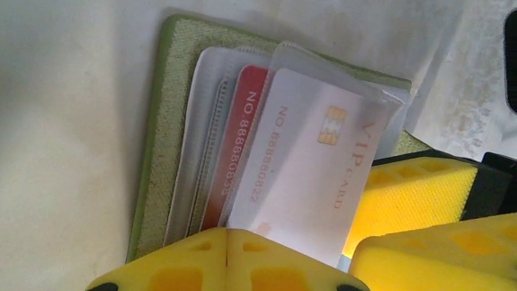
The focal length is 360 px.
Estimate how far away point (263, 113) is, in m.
0.089
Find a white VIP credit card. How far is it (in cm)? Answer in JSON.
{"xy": [317, 132], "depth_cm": 10.1}
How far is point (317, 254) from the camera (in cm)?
11.6
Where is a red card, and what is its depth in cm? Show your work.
Position in the image: (252, 76)
Opposite edges: (207, 228), (255, 66)
Span in pixels = sqrt((255 - 207)^2 + (228 - 66)^2) = 169 px
True span ≈ 4.2 cm
Distance = focal length * true span / span in pixels = 360 * 4.2 / 169 = 8.9 cm
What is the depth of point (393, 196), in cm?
12.7
